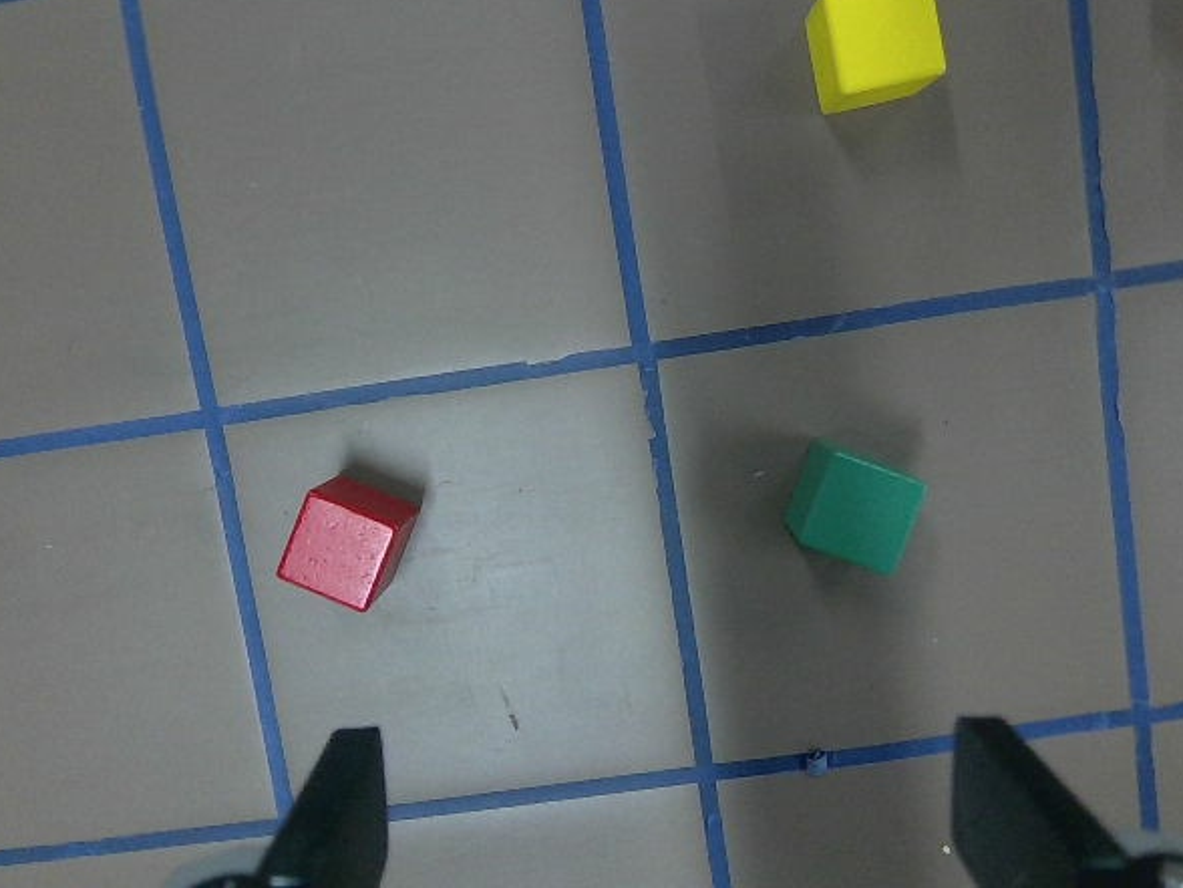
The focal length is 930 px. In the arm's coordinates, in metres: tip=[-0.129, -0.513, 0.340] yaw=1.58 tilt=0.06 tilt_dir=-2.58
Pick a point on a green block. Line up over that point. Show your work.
Green block: at (854, 506)
Where the gripper would land: (637, 473)
Error right in the image ≈ 0.105 m
Error up in the image ≈ -0.010 m
Image right, in the arm's axes = (cos(yaw), sin(yaw)) = (cos(1.58), sin(1.58)) = (-0.009, 1.000)
Image up, in the arm's axes = (-sin(yaw), cos(yaw)) = (-1.000, -0.009)
Move = error right × image right + error up × image up = 0.105 × (-0.009, 1.000) + (-0.010) × (-1.000, -0.009) = (0.009, 0.105) m
Target = tip + move = (-0.129, -0.513) + (0.009, 0.105) = (-0.120, -0.408) m
Distance to move = √(0.009² + 0.105²) = 0.105 m
Lined up before the move (within 0.02 m)? 0.105 ≥ 0.02, so no
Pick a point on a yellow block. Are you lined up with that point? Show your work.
Yellow block: at (876, 47)
Where the gripper would land: (637, 473)
Error right in the image ≈ 0.113 m
Error up in the image ≈ 0.205 m
Image right, in the arm's axes = (cos(yaw), sin(yaw)) = (cos(1.58), sin(1.58)) = (-0.009, 1.000)
Image up, in the arm's axes = (-sin(yaw), cos(yaw)) = (-1.000, -0.009)
Move = error right × image right + error up × image up = 0.113 × (-0.009, 1.000) + 0.205 × (-1.000, -0.009) = (-0.206, 0.111) m
Target = tip + move = (-0.129, -0.513) + (-0.206, 0.111) = (-0.335, -0.402) m
Distance to move = √((-0.206)² + 0.111²) = 0.234 m
Lined up (within 0.02 m)? 0.234 ≥ 0.02, so no
